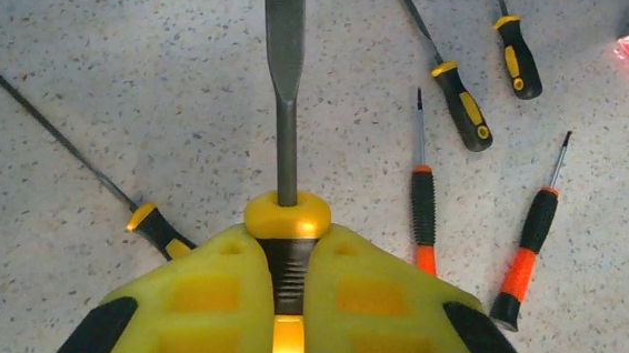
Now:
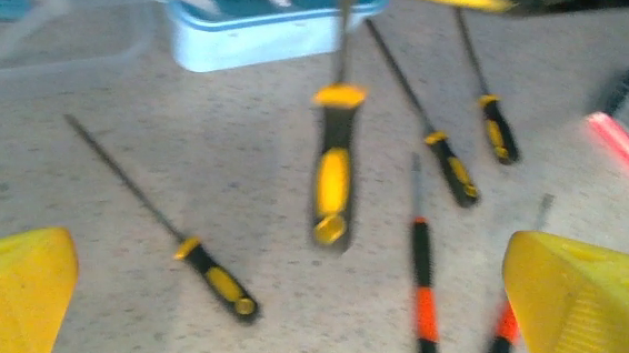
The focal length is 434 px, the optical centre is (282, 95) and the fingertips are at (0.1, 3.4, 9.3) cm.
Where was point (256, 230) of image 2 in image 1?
[226, 189]
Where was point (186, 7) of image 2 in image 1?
out of view
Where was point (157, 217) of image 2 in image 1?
[101, 179]
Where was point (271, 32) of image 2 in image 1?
out of view
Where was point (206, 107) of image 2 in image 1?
[159, 39]
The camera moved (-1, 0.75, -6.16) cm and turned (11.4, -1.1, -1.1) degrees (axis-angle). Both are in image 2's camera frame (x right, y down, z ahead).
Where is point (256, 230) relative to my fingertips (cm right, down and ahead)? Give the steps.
Match in image 1: (226, 189)
Lens distortion: small
With the camera's turn undone = (226, 189) rotated by (-11.4, 1.1, 1.1) degrees = (228, 283)
Parallax in y = 283 - 230 = 53 px
Pixels from centre = 283 - 95 = 188 px
Depth = (focal length * move down - pixels from centre * move ahead) / parallax = (434 * 0.75 - 188 * (-6.16)) / 53 = (325.5 - (-1158.08)) / 53 = 1483.58 / 53 = 28.0 cm
Right of the camera = (x - centre x) * depth / focal length = (256 - 282) * 28.0 / 434 = -1.7 cm
Down from the camera = (y - centre y) * depth / focal length = (230 - 95) * 28.0 / 434 = 8.7 cm
From the fingertips = (right, down, depth) - fingertips = (-1.7, 8.7, 28.0) - (0.1, 3.4, 9.3) = (-1.8, 5.3, 18.7) cm
Between the fingers? no
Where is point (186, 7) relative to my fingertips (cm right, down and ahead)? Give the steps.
Match in image 1: out of view, so can't triangulate
Depth: about 25.1 cm
Right of the camera = (x - centre x) * depth / focal length = (186 - 282) * 25.1 / 434 = -5.6 cm
Down from the camera = (y - centre y) * depth / focal length = (7 - 95) * 25.1 / 434 = -5.1 cm
From the fingertips = (right, down, depth) - fingertips = (-5.6, -5.1, 25.1) - (0.1, 3.4, 9.3) = (-5.7, -8.5, 15.8) cm
Between the fingers? no
